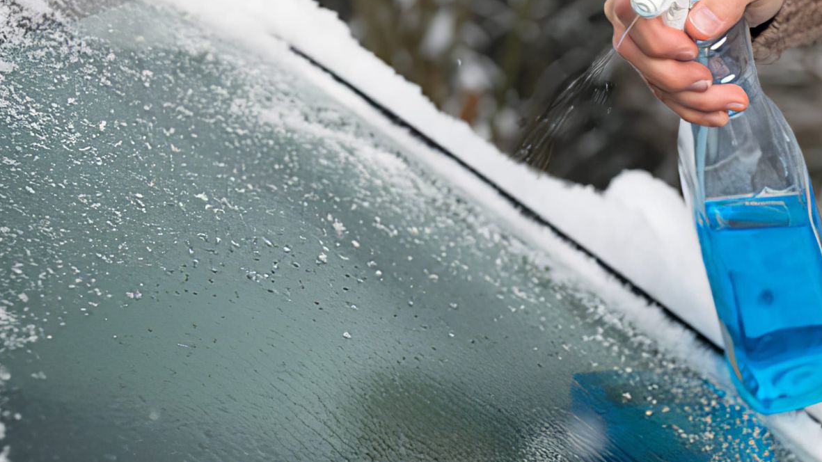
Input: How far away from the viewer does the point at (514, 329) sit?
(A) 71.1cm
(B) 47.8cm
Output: A
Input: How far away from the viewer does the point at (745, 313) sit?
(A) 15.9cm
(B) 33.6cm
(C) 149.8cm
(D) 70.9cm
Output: D
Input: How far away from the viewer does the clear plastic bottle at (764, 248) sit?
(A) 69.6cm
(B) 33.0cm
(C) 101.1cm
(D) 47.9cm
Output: A
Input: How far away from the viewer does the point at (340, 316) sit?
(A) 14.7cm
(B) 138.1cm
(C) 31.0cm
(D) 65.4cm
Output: D
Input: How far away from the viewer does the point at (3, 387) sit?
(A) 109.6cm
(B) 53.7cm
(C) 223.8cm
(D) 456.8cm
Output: B
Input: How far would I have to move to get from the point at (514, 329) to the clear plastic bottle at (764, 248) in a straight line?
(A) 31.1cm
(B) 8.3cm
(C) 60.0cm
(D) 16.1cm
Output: D
